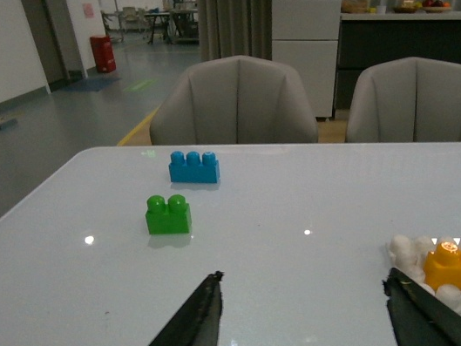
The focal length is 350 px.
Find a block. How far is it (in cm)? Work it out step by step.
Pixel: (191, 170)
Endpoints: (169, 166), (218, 166)
Span in pixels = 218 − 169 = 49 px
True span ≈ 9.7 cm
Distance from the camera = focal length × true span ÷ span in pixels = 350 × 9.7 ÷ 49 = 69.3 cm
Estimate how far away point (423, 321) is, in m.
0.080
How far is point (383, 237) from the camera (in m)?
0.539
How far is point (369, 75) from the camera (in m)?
0.993
